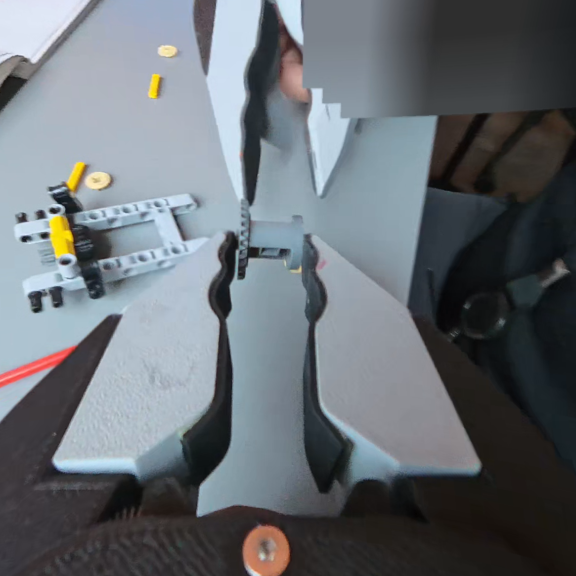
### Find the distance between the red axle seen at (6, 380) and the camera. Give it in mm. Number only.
159

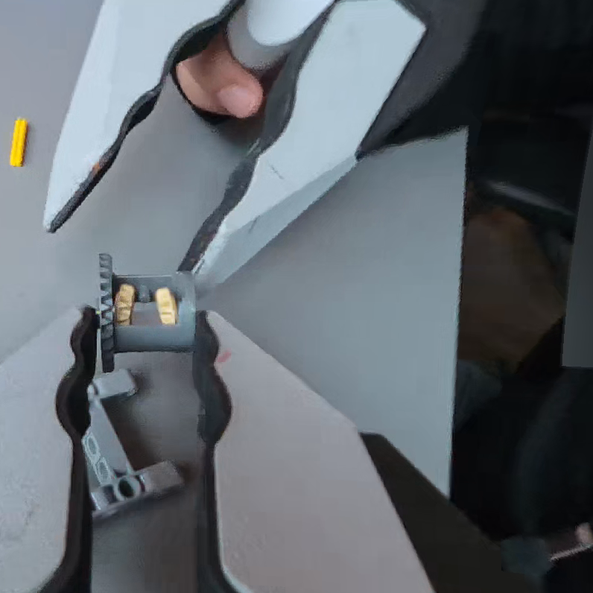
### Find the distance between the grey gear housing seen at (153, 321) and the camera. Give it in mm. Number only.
137

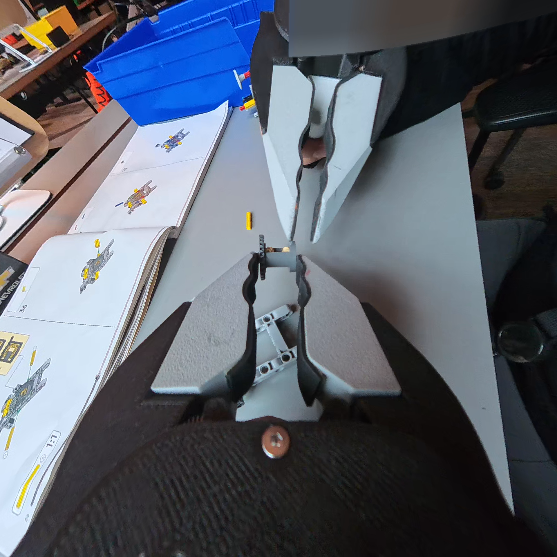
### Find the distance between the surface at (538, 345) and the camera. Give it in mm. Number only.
155

